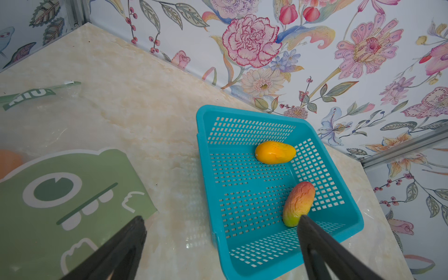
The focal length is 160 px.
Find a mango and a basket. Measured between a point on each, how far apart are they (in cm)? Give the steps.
Mango: pixel (301, 198), depth: about 35.7 cm
Basket: pixel (249, 187), depth: about 36.9 cm
Gap in the image plane: about 11.7 cm
Depth gap = 36.9 - 35.7 = 1.2 cm
Distance = sqrt(gap in the image plane^2 + depth gap^2) = sqrt(11.7^2 + 1.2^2) = 11.8 cm
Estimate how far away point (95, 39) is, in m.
0.391
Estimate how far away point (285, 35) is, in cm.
40.7
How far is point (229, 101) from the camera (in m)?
0.503
